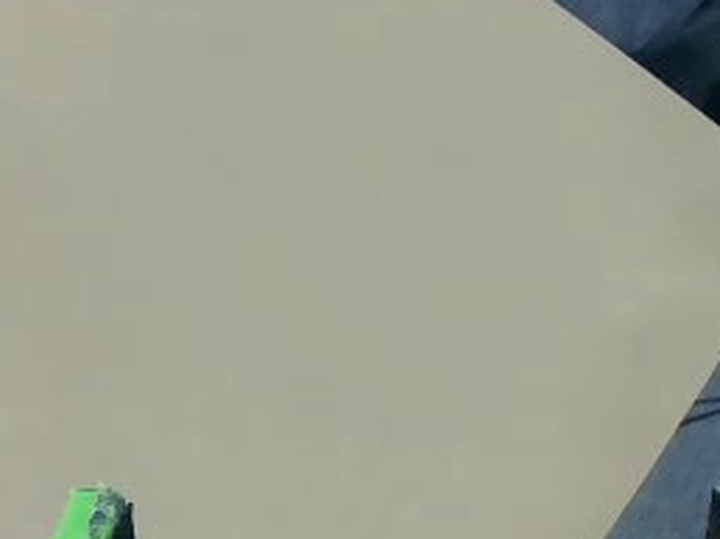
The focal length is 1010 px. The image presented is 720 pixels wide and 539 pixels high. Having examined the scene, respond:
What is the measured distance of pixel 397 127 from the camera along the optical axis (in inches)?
27.09

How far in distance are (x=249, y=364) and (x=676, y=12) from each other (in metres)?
1.316

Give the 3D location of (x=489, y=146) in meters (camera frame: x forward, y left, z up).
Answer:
(0.693, -0.090, 0.085)

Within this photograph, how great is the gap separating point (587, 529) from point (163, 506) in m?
0.293

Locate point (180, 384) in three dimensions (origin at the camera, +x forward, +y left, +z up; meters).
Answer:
(0.665, 0.120, -0.076)

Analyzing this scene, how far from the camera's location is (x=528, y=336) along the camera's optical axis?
68.6 centimetres

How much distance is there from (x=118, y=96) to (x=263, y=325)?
18.6 centimetres

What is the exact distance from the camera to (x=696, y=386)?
27.26 inches

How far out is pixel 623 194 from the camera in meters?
0.699

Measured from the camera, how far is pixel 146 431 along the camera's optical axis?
66.1 centimetres

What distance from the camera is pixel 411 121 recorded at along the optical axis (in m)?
0.689

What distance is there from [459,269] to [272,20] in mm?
215

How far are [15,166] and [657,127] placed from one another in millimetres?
455

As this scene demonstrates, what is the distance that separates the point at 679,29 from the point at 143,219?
1.123 metres

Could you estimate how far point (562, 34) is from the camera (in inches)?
27.72

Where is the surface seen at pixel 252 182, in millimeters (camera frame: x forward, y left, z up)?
(677, 73, 58)

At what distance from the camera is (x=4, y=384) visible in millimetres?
656

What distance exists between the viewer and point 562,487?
682 mm
